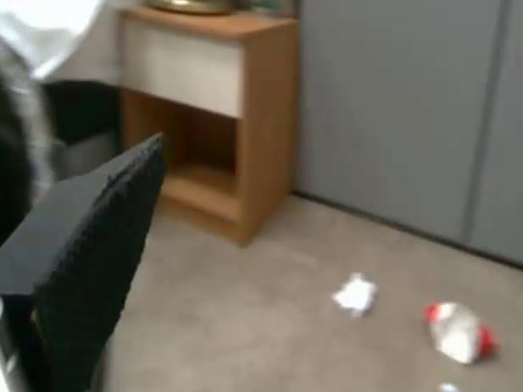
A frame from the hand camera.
Query: Tell me how wide the crushed red-and-white paper cup at (x=465, y=339) is. Report lengths in cm. Answer in JSON.
Result: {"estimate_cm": 10}
Query: Please report the distance between the lens and the crushed red-and-white paper cup at (x=465, y=339). Report lengths in cm. Answer in JSON.
Result: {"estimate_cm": 81}
